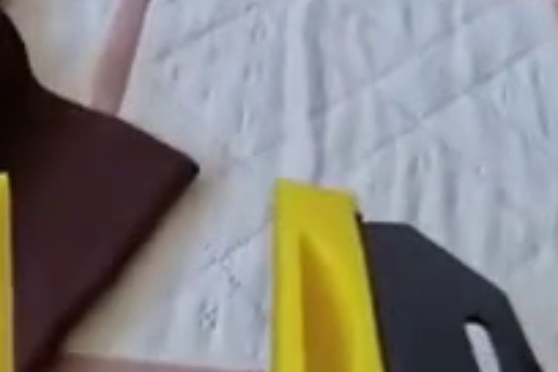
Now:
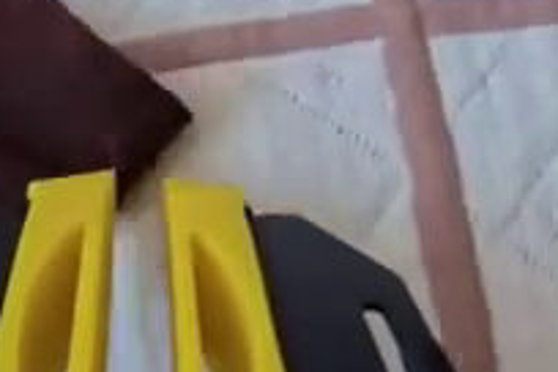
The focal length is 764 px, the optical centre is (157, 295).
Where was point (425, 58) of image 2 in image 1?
out of view
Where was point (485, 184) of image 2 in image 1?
out of view
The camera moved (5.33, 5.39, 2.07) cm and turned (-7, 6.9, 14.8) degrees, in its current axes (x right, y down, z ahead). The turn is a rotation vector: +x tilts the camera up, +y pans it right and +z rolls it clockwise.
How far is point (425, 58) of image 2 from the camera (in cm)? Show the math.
Match in image 1: out of view, so can't triangulate
Estimated depth ≈ 18.8 cm
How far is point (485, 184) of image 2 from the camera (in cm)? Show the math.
Match in image 1: out of view, so can't triangulate
Estimated depth ≈ 17.5 cm
